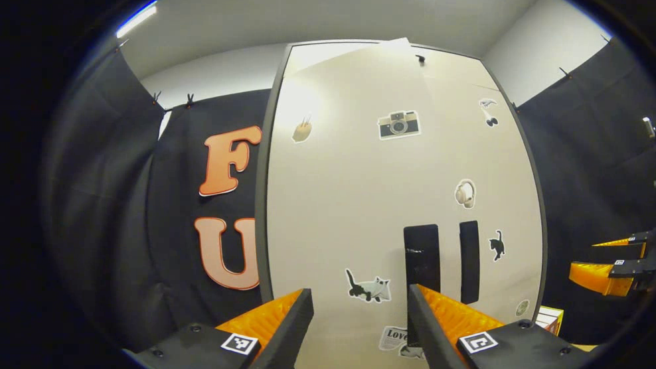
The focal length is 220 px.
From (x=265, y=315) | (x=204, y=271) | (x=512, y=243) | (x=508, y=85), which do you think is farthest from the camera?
(x=508, y=85)

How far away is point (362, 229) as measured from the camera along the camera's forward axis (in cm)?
28.9

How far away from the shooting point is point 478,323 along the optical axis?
6.8 centimetres

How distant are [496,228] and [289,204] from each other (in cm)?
35.0

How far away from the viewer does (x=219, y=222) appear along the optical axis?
2.577ft

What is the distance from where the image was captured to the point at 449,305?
0.323 feet

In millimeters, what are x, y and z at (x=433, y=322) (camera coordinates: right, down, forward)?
(55, 89, 84)

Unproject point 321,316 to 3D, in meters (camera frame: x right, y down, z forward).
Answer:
(-0.018, 0.224, 0.263)

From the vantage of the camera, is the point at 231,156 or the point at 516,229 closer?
the point at 516,229

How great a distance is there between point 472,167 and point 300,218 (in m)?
0.304

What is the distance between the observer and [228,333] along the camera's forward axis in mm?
73

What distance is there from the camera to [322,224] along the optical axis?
0.988 feet

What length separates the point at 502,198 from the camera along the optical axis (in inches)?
11.19

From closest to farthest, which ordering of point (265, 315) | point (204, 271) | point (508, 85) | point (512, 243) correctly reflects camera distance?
point (265, 315) < point (512, 243) < point (204, 271) < point (508, 85)

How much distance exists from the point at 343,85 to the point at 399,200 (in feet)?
0.869

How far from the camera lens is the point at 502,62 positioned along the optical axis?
41.02 inches

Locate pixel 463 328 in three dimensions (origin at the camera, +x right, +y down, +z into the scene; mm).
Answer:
(67, 86, 69)

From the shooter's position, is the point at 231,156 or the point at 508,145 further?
the point at 231,156

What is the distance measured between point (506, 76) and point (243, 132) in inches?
78.54

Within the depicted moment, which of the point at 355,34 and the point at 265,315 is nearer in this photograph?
the point at 265,315

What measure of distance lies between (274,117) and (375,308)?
0.402 meters

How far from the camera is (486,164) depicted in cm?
30.4

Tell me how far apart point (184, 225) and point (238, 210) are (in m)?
0.296
